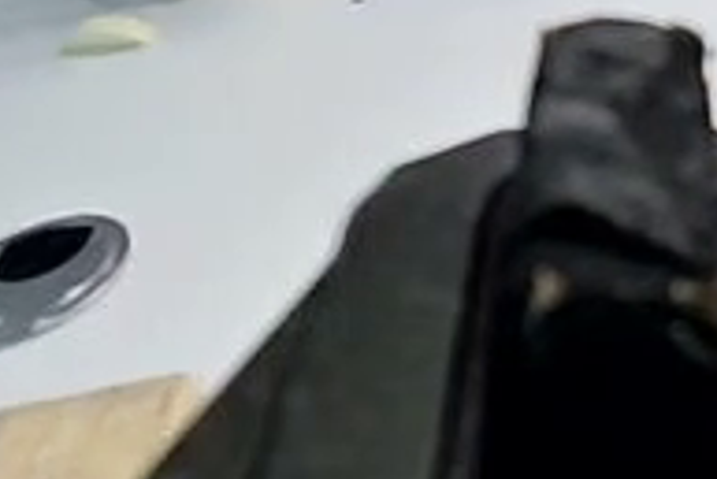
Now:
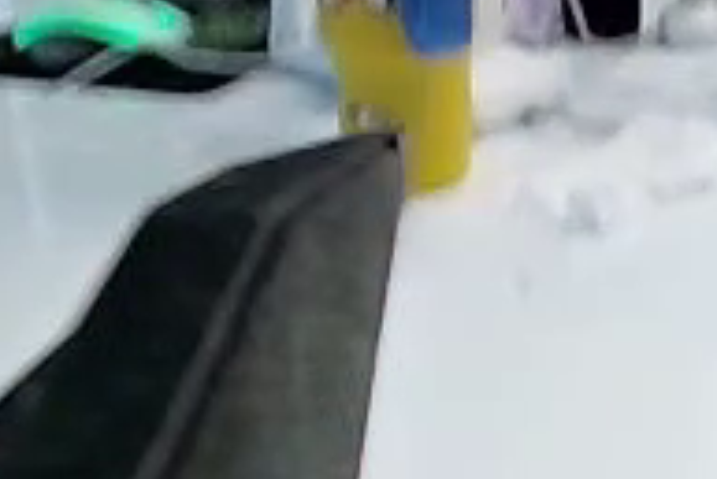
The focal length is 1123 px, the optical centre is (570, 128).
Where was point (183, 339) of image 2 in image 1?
on the gripper
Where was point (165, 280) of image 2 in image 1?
on the gripper
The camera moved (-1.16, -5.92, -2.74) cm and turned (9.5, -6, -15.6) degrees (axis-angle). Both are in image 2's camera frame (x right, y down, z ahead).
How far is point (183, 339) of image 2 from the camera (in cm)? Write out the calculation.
In image 1: it moves with the camera, so can't triangulate
Estimated depth ~ 6.4 cm
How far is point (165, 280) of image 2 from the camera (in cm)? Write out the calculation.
In image 1: it moves with the camera, so can't triangulate
Estimated depth ~ 6.9 cm
